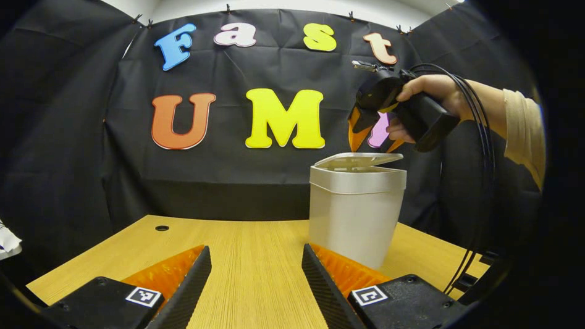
1. Depth of the garbage bin at (x=356, y=212) from the viewer?
345 millimeters.
2. distance camera pixel (x=152, y=204)
678 millimeters.
3. checking depth order, the wooden desktop at (x=249, y=261) or pixel (x=217, y=313) nearer the camera?
Pixel (x=217, y=313).
